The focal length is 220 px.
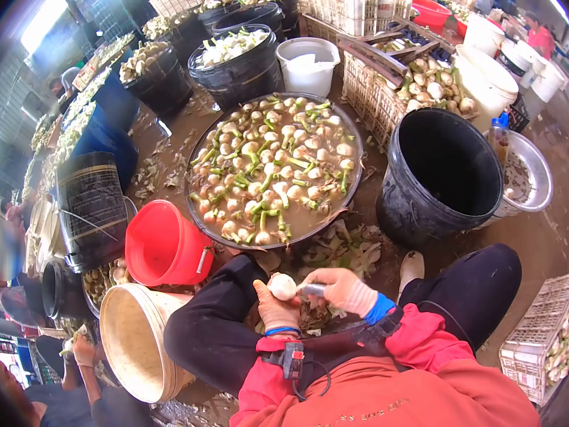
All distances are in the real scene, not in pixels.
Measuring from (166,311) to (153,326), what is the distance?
0.063 m

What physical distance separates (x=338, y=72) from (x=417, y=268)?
41.60 inches

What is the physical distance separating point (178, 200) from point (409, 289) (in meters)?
0.992

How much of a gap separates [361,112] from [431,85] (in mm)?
393

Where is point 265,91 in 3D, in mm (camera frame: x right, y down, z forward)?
(-84, -504, 812)

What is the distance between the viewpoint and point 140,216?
64.6cm

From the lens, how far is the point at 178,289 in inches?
30.39

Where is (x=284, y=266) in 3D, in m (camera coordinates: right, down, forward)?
(-0.001, 0.174, 0.717)

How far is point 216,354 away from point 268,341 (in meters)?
0.103

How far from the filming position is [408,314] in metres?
0.307

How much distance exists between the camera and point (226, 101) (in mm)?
817

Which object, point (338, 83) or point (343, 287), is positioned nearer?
point (343, 287)

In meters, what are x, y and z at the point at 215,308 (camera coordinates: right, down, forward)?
(-0.144, 0.194, 0.408)

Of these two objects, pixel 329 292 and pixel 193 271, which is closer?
pixel 329 292

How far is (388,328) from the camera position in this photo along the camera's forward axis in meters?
0.309

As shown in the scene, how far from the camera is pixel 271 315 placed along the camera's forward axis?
1.273ft

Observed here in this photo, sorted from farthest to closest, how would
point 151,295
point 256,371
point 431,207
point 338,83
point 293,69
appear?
point 338,83
point 293,69
point 151,295
point 431,207
point 256,371

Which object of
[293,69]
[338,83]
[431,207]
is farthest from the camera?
[338,83]

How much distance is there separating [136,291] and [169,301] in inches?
4.12

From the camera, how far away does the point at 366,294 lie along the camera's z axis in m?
0.344

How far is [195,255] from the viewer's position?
63.1 centimetres

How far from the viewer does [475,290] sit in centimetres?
24.2

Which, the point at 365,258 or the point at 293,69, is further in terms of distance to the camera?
the point at 293,69
